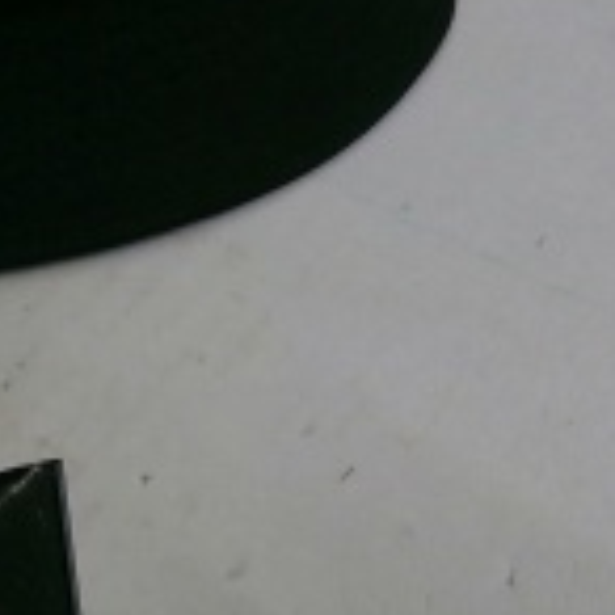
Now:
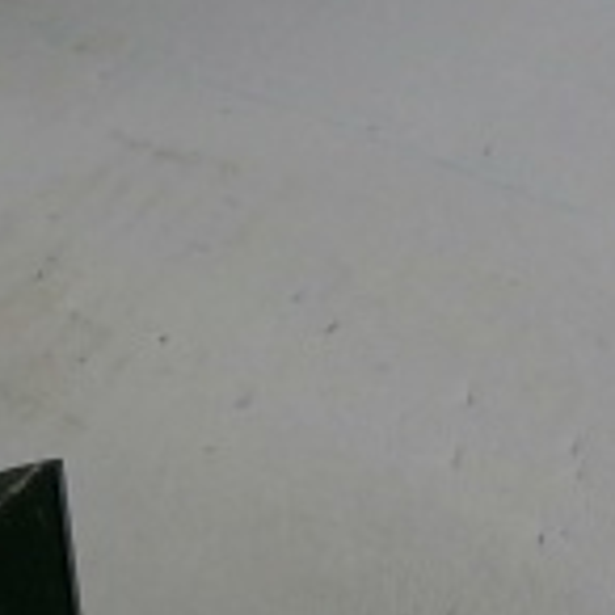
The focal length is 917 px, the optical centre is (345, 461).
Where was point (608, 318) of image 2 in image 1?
out of view
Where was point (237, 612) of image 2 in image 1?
out of view
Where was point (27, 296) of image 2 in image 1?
out of view
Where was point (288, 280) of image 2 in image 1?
[299, 405]
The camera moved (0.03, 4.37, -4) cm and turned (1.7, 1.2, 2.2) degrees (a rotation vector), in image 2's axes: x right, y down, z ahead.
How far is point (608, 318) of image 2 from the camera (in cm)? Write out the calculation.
Same point in image 1: out of view, so can't triangulate
Depth ≈ 24.0 cm
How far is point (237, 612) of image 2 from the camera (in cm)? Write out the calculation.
Same point in image 1: out of view, so can't triangulate
Depth ≈ 19.5 cm
